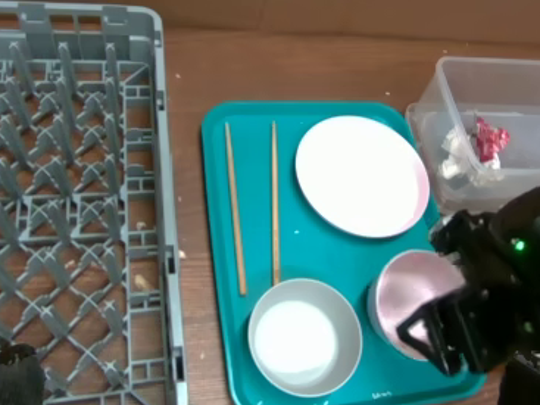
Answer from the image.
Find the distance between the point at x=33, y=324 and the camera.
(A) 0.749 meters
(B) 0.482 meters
B
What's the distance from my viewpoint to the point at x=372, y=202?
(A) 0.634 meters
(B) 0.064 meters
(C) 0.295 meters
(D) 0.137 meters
A
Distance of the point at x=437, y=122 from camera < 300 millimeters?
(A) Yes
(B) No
B
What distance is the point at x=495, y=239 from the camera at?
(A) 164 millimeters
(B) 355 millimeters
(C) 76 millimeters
B
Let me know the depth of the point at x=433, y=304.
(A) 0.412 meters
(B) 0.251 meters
A
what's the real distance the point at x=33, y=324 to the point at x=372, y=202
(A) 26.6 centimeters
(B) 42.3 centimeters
B
